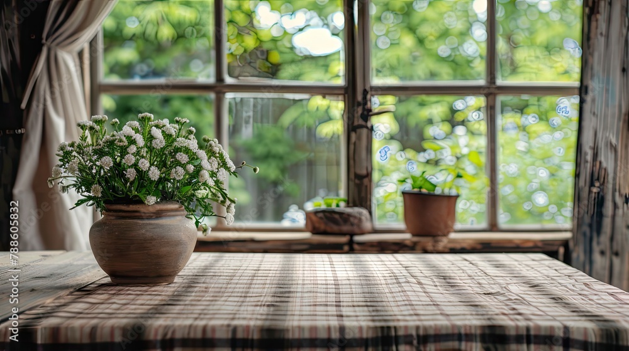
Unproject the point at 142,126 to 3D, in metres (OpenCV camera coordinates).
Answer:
(-0.45, -0.13, 1.30)

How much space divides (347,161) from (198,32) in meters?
1.09

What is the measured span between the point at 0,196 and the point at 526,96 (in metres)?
2.75

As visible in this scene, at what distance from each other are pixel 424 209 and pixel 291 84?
983mm

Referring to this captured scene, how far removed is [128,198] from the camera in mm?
1271

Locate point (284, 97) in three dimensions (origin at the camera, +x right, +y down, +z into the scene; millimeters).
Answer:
(-165, -430, 2736)

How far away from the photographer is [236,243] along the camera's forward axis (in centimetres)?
250

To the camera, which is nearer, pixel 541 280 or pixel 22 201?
pixel 541 280

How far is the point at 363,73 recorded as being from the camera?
8.77 feet

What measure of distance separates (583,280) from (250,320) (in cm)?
95

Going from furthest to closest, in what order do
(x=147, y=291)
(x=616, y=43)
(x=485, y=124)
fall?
(x=485, y=124) > (x=616, y=43) > (x=147, y=291)

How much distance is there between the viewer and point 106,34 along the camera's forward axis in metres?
2.75

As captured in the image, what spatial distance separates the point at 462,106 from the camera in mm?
2740

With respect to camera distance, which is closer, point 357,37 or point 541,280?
point 541,280

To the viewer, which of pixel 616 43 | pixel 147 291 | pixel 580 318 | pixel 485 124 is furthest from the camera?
pixel 485 124

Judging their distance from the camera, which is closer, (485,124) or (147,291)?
(147,291)

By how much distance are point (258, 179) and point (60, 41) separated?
121cm

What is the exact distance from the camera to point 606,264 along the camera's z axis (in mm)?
2322

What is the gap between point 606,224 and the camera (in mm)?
2312

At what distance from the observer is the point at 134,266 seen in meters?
1.25

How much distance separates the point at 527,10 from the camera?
2742 millimetres

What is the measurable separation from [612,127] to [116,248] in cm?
219

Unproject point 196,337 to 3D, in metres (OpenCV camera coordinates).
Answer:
(-0.22, 0.31, 0.94)
